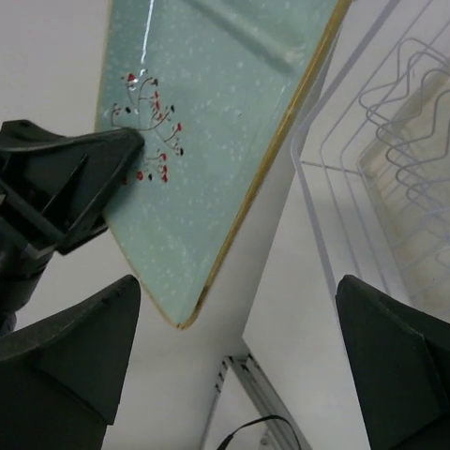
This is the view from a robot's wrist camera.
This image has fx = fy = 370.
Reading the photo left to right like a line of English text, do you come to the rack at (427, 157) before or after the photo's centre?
after
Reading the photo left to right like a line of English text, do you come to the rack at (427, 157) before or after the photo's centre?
after
